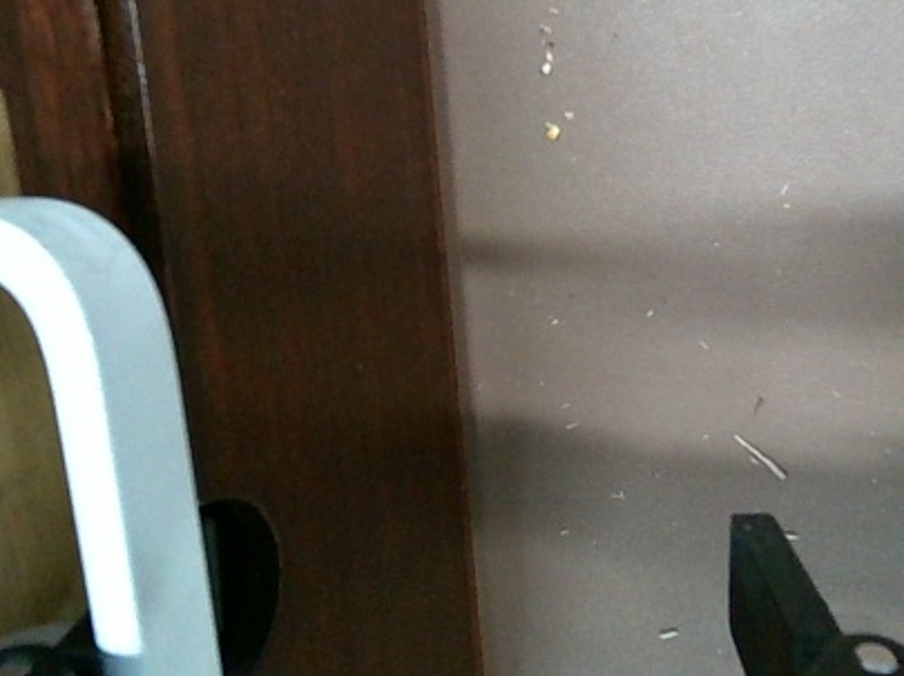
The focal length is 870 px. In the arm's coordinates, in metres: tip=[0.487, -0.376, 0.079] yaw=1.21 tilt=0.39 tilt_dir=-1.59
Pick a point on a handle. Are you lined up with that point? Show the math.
Handle: at (108, 433)
Where the gripper would land: (613, 362)
Error right in the picture ~ -0.017 m
Error up in the picture ~ 0.050 m, ignoring height (the point only appears below the landing spot because of the viewpoint)
Picture right, in the arm's axes = (cos(yaw), sin(yaw)) = (cos(1.21), sin(1.21)) = (0.353, 0.936)
Picture up, in the arm's axes = (-sin(yaw), cos(yaw)) = (-0.936, 0.353)
Move = error right * picture right + error up * picture up = -0.017 * (0.353, 0.936) + 0.050 * (-0.936, 0.353) = (-0.053, 0.002) m
Goal = tip + move = (0.487, -0.376) + (-0.053, 0.002) = (0.434, -0.374) m
Length of the move = sqrt((-0.053)**2 + 0.002**2) = 0.053 m
Lined up (within 0.02 m)? 0.053 >= 0.02, so no
